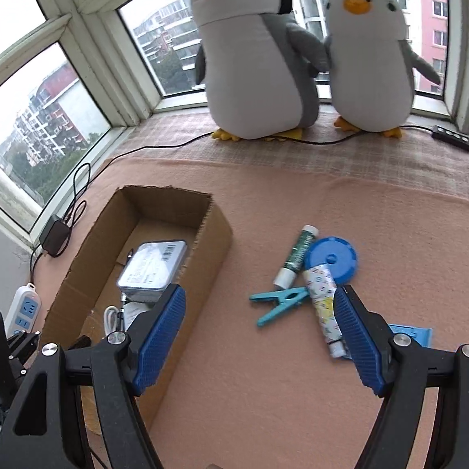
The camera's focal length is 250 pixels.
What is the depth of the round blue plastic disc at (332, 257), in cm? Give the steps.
Real size ≈ 5.1 cm
Edges: (308, 247), (357, 268)
Apparent size = √((357 − 308)² + (268 − 247)²) = 53 px
Depth = focal length × real size ÷ apparent size = 250 × 5.1 ÷ 53 = 24.1 cm
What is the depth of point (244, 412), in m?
0.18
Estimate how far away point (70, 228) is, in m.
0.40
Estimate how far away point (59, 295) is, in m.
0.23
